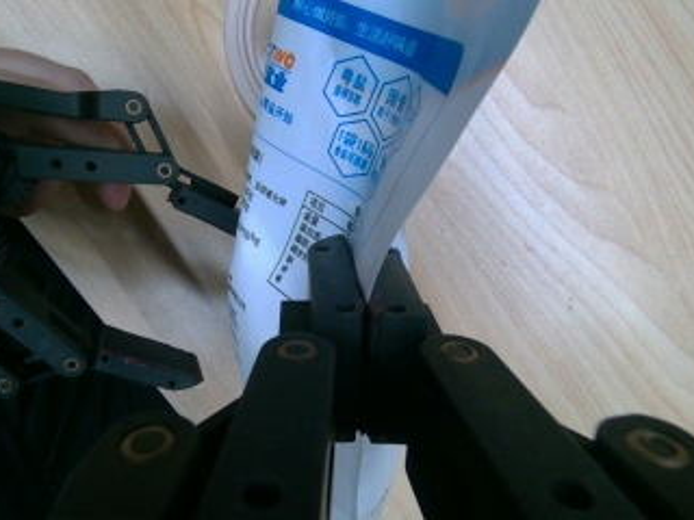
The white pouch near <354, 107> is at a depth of 11 cm.
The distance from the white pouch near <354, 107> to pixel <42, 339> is 13 cm.
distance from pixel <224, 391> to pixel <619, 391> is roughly 23 cm
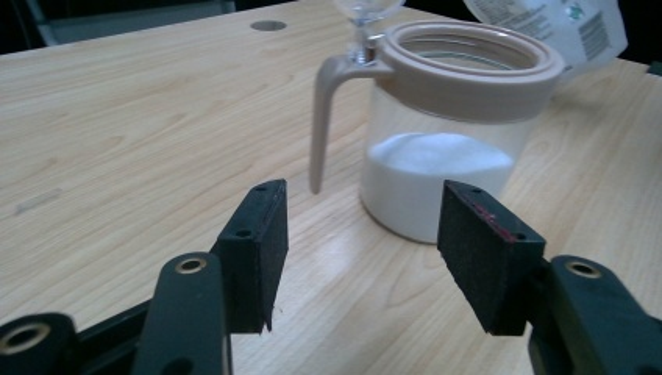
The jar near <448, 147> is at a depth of 15 cm.
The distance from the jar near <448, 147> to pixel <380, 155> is 4 cm.
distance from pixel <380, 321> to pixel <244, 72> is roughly 28 cm
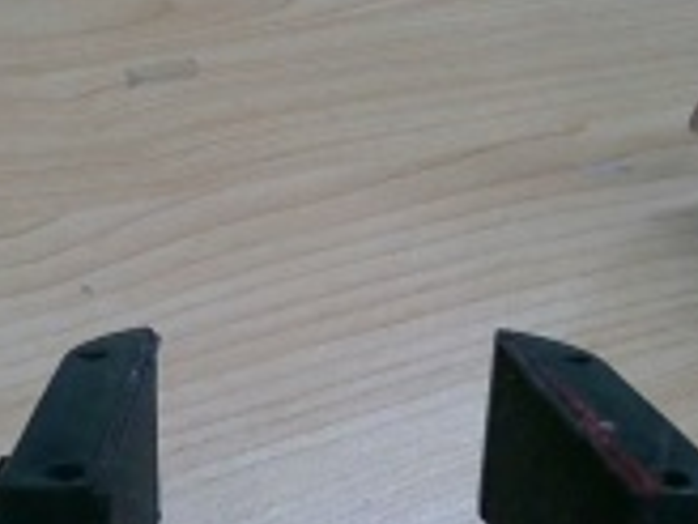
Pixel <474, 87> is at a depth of 41 cm.
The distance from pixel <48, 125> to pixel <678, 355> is 23 cm.
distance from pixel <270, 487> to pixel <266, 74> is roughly 20 cm
